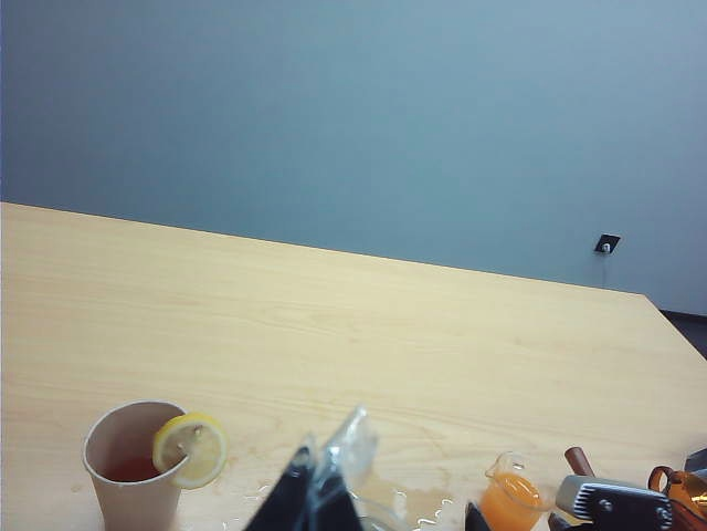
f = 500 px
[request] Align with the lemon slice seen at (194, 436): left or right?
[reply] left
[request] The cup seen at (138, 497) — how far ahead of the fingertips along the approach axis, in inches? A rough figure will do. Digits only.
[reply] 6
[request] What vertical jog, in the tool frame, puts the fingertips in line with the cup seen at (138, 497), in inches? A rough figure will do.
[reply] down: 9
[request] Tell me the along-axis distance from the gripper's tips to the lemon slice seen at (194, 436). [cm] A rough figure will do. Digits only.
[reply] 20
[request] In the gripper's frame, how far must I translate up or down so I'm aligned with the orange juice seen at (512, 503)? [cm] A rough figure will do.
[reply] down: 32
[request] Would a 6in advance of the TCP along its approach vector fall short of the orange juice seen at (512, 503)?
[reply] Yes
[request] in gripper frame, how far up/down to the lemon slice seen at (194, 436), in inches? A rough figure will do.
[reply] down: 8
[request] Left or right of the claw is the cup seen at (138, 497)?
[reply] left
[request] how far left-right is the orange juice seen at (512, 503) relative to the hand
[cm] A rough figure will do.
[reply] right: 14
